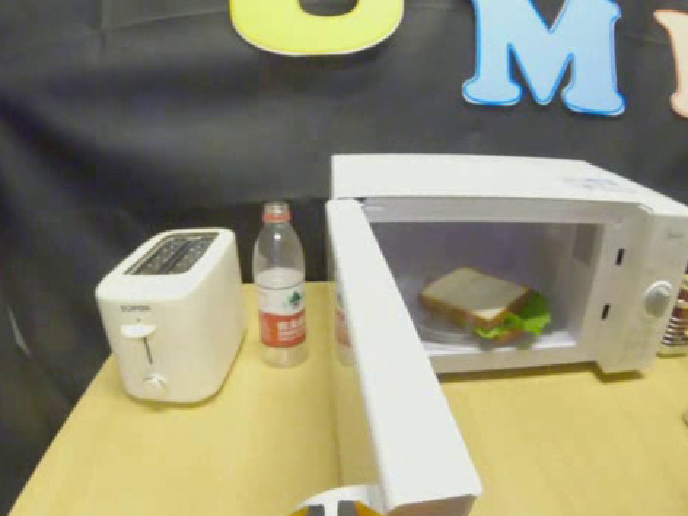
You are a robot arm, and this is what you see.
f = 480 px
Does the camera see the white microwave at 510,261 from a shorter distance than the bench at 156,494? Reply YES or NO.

NO.

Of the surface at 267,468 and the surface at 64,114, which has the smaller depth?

The surface at 267,468.

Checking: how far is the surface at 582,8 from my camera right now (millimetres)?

744 millimeters.

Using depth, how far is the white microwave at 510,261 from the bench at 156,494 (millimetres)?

620 millimeters.

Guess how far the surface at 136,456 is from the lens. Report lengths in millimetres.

441 millimeters.

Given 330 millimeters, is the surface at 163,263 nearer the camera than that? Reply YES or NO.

NO.

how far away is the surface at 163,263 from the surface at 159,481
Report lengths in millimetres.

296 millimeters.

